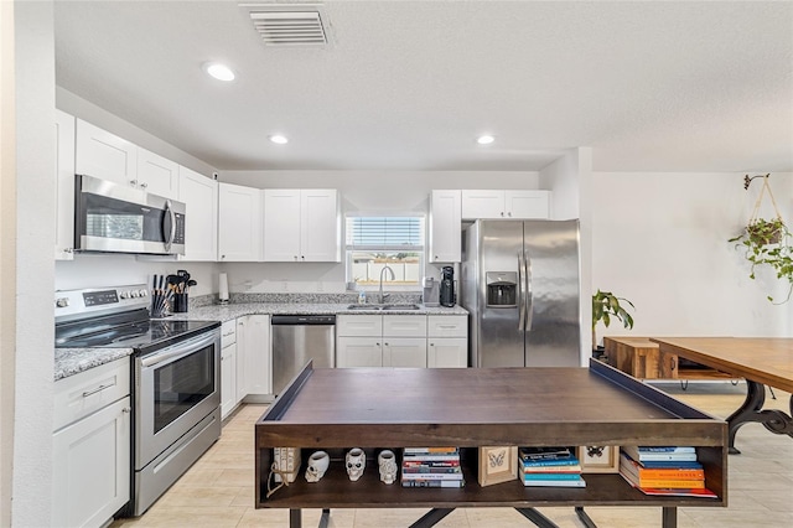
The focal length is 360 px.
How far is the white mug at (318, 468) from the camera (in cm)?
124.5
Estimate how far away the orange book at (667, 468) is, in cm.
118.2
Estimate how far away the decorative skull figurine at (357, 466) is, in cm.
125.6
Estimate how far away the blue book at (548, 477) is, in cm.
123.8
